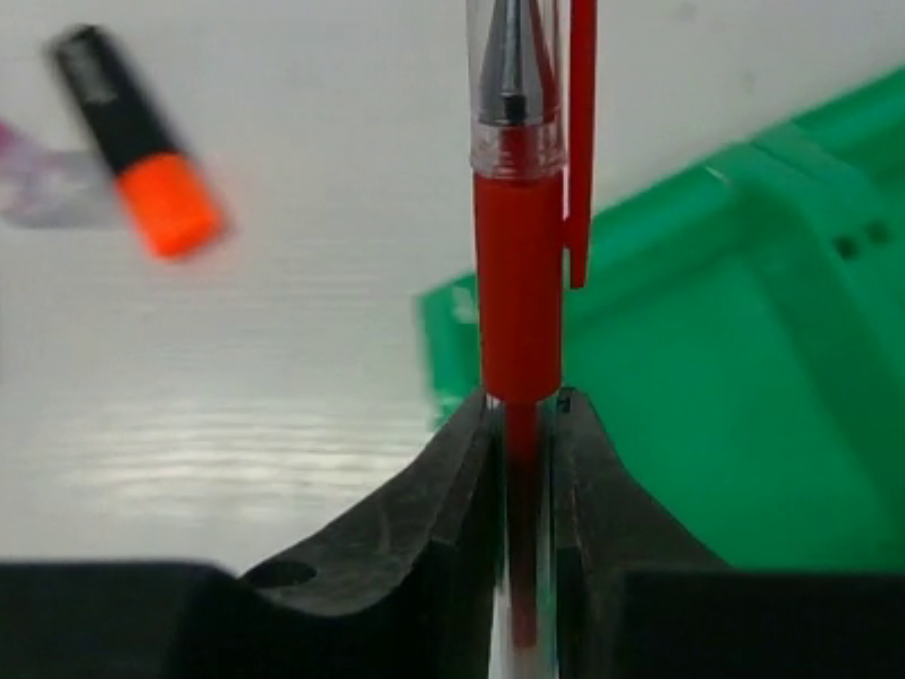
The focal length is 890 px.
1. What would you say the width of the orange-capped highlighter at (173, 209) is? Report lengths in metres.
Approximately 0.025 m.
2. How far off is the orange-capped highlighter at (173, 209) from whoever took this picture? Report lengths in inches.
Approximately 12.7 in.
